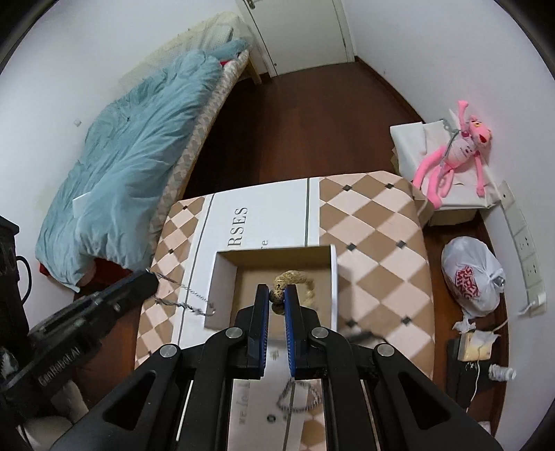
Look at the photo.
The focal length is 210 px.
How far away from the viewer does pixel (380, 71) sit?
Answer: 117.1 centimeters
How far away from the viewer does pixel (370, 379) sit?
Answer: 6.1 centimeters
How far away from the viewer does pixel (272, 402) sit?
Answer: 25.3 centimeters
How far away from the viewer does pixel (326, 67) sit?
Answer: 166.6 centimeters
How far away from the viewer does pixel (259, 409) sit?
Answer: 25.1 centimeters
